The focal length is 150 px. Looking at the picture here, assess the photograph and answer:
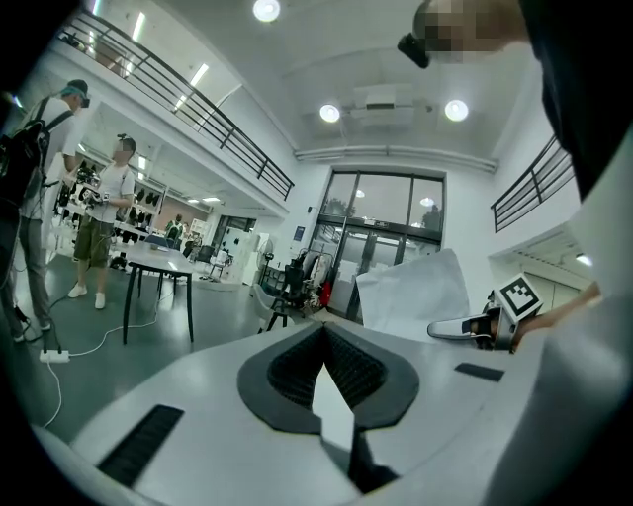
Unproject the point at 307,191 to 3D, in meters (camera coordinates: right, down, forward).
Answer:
(-0.425, -1.907, 4.612)

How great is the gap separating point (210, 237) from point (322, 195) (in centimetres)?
527.7

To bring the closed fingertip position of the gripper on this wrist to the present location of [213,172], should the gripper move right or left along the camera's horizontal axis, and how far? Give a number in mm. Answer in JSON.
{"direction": "left", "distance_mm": 2259}

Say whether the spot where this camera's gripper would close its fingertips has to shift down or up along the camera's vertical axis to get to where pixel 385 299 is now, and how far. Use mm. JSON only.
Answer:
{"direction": "down", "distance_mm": 45}

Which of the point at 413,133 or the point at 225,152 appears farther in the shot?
the point at 413,133

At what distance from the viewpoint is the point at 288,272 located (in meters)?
2.88

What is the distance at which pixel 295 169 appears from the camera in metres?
4.92

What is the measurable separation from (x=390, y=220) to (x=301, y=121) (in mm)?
4218

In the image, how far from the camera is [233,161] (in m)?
2.70

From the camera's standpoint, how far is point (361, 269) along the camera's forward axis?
12.201 ft

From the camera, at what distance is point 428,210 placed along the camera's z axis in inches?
133.12

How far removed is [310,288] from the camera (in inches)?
131.68

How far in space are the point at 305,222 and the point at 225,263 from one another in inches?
126.93

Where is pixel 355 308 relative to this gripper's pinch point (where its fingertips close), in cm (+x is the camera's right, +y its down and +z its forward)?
(86.9, 140.9, 342.0)

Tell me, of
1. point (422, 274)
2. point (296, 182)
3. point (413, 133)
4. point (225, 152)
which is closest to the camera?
point (422, 274)

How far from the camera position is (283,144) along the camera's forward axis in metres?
4.14

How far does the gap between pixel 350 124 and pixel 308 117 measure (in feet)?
4.56

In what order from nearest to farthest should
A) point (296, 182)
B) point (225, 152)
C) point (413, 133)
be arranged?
1. point (225, 152)
2. point (413, 133)
3. point (296, 182)

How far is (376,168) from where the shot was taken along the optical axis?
4030 millimetres

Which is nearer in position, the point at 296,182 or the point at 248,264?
the point at 248,264

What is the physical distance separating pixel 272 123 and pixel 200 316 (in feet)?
16.55

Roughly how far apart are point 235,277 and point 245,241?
1.17 metres

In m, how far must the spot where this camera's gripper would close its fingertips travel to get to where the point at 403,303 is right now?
0.21

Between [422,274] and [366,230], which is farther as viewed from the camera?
[366,230]

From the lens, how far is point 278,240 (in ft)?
14.87

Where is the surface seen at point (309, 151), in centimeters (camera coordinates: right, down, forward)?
(-37.1, -325.7, 439.9)

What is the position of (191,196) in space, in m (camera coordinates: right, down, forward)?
(-4.859, -2.047, 4.424)
